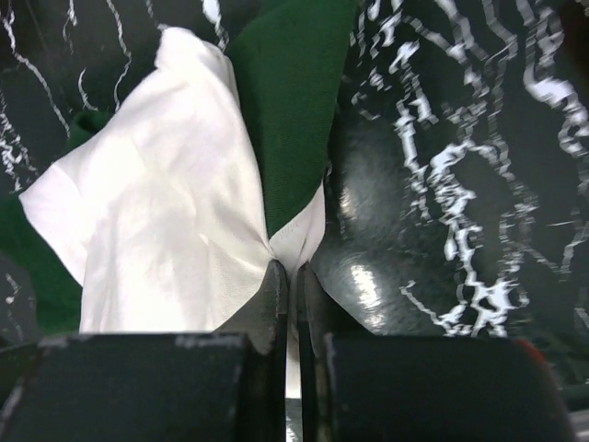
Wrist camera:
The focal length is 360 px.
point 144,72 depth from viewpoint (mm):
257
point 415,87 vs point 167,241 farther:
point 415,87
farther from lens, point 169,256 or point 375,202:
point 375,202
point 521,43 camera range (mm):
239
